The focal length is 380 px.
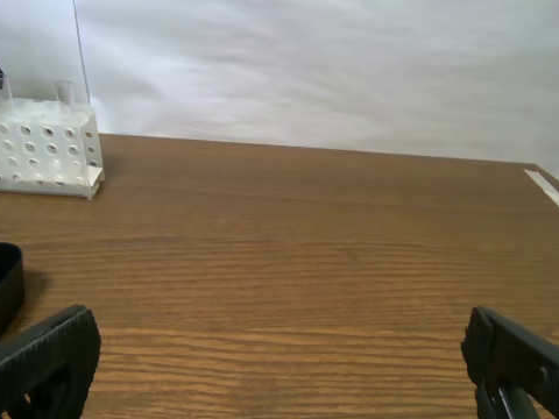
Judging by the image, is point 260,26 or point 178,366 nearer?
point 178,366

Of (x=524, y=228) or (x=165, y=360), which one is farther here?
(x=524, y=228)

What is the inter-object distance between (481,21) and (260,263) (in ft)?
1.606

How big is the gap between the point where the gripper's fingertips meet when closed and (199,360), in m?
0.207

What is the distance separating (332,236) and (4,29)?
1.679 feet

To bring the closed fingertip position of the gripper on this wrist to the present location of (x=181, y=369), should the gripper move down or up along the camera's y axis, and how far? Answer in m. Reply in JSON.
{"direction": "down", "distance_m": 0.084}

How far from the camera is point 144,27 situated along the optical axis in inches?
20.60

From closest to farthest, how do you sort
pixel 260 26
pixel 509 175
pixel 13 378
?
pixel 13 378, pixel 260 26, pixel 509 175

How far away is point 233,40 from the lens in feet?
1.779

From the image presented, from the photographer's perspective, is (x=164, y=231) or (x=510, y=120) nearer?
(x=164, y=231)

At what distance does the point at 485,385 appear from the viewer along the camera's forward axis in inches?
3.48

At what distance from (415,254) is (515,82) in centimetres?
39.3

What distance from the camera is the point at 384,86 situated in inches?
23.60

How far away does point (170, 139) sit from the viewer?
2.001ft

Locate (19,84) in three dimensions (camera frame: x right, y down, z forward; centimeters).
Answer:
(-37.4, -18.0, 54.7)

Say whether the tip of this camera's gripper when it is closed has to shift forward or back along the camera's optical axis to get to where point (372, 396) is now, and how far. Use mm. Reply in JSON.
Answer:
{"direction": "forward", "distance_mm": 172}

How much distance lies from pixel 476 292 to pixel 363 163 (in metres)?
0.289

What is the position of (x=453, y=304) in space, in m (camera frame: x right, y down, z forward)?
(0.166, 0.091, 0.362)

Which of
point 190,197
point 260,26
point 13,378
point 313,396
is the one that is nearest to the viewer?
point 13,378

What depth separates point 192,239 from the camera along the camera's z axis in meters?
0.402

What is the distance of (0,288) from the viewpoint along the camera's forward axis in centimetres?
26.2

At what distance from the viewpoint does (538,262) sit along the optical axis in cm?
43.9

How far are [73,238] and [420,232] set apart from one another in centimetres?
38.8

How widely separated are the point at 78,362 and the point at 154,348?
211 mm

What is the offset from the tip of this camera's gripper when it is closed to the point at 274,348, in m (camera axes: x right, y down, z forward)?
(-0.004, 0.078, 0.199)

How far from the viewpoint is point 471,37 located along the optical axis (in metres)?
0.569

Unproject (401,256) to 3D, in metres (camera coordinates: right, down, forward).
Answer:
(0.134, 0.052, 0.418)
